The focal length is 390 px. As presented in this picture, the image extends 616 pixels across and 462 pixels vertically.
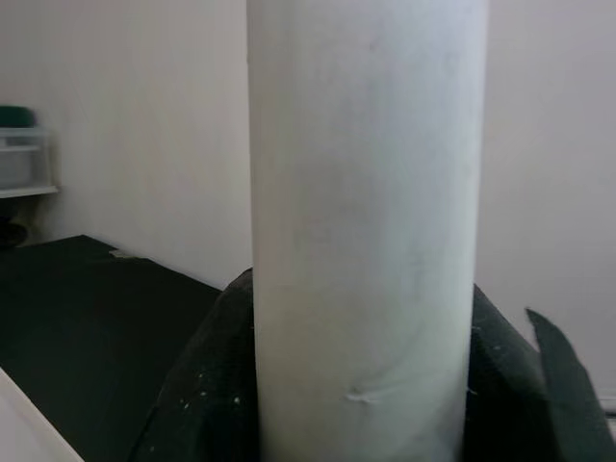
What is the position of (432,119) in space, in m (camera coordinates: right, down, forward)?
(0.017, -0.015, 0.054)

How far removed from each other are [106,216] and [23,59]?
402 millimetres

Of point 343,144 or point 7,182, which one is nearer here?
point 343,144

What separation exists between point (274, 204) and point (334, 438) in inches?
1.38

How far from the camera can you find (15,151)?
2.874ft

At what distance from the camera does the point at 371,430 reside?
5.6 cm

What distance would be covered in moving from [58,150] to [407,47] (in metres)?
1.038

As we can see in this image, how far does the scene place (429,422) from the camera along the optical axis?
0.058m

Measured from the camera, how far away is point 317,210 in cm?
5.5

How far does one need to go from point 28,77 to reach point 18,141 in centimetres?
14.7

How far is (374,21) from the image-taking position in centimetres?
5.3

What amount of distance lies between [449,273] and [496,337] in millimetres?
17

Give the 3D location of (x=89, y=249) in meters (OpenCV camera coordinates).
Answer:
(-0.503, 0.045, 0.881)

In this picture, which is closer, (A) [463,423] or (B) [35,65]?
(A) [463,423]

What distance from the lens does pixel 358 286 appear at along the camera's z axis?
5.5 cm

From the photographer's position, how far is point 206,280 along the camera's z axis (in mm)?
771

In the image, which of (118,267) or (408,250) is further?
(118,267)

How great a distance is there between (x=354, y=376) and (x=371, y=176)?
29 millimetres

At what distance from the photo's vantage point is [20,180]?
2.942ft

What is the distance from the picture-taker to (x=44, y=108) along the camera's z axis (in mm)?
881

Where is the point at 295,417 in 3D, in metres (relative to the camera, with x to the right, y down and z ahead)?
(-0.003, 0.028, 0.059)
